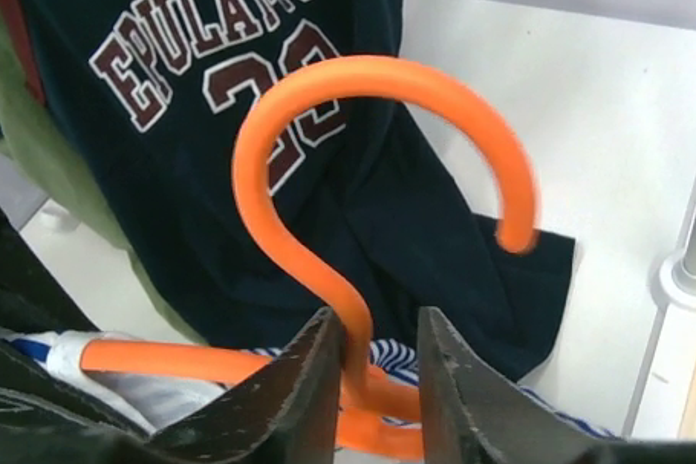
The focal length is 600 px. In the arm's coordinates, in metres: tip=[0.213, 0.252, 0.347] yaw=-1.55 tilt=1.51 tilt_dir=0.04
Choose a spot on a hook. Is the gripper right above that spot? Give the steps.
Hook: at (341, 78)
Spot straight below the gripper: (379, 319)
Offset right in the image ~ 0.007 m (as if seen from straight overhead; perspective puts the point's pixel left of the landing spot)
Offset up in the image ~ 0.009 m
Image right, in the arm's axes = (cos(yaw), sin(yaw)) = (cos(-1.55), sin(-1.55)) = (0.021, -1.000)
Image up, in the arm's axes = (-sin(yaw), cos(yaw)) = (1.000, 0.021)
Move = offset right * image right + offset up * image up = 0.007 * (0.021, -1.000) + 0.009 * (1.000, 0.021) = (0.009, -0.007) m
Target = tip + move = (0.213, 0.252) + (0.009, -0.007) = (0.222, 0.245) m
Length of the move = sqrt(0.009**2 + (-0.007)**2) = 0.011 m
Lined up (within 0.02 m)? 0.011 < 0.02, so yes
